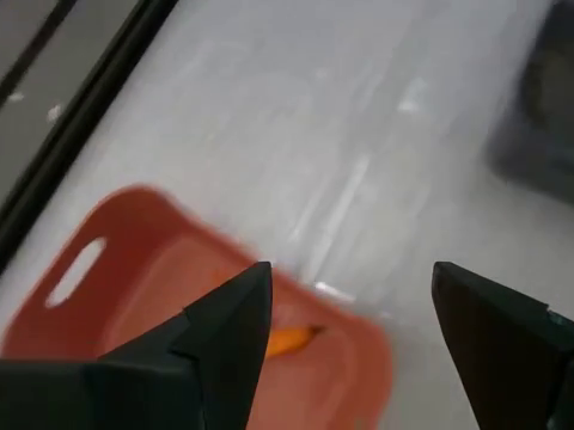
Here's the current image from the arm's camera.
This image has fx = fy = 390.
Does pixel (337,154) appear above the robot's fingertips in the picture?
Yes.
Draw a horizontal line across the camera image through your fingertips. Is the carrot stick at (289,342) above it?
No.
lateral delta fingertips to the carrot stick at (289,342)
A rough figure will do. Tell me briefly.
Something like 3 centimeters to the left.
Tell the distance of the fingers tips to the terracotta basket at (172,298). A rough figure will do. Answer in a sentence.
It measures 23 centimeters.
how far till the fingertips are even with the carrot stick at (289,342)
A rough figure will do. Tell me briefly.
13 centimeters more.
